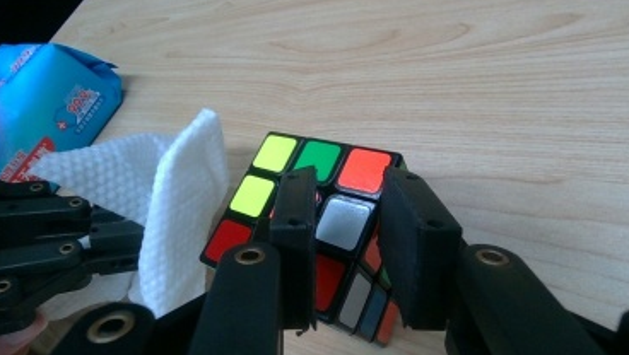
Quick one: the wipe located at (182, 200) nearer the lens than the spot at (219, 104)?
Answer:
Yes.
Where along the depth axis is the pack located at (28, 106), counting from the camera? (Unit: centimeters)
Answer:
26.3 cm.
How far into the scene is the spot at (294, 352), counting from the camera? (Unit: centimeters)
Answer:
15.5 cm.
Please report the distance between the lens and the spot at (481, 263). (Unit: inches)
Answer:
2.7 in.
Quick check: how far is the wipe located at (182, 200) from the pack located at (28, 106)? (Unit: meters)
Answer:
0.202 m.
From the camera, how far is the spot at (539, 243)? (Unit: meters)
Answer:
0.140 m.
